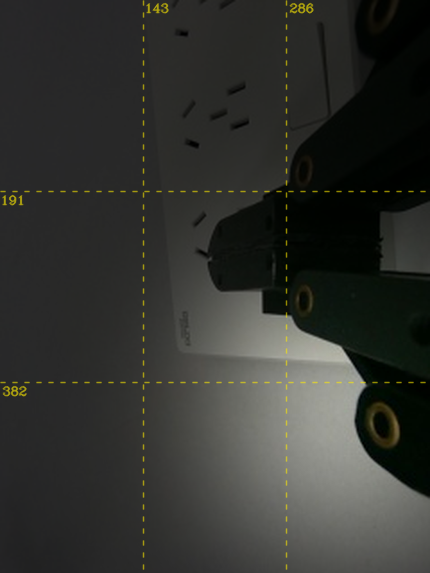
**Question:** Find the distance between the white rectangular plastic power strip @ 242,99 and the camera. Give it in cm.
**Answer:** 13.9 centimetres

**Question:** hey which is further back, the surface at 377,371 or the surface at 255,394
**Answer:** the surface at 255,394

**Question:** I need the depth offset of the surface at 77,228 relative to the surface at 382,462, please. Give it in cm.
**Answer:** 19.4 centimetres

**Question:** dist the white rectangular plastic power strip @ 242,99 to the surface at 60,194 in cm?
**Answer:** 16.5 centimetres

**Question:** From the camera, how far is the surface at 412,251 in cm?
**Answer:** 11.6 centimetres

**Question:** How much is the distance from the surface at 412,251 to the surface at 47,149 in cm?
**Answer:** 24.3 centimetres

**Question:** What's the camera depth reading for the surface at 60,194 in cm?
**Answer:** 25.9 centimetres

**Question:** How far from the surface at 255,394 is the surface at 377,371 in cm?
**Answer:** 11.7 centimetres

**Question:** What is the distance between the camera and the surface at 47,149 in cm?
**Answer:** 26.5 centimetres

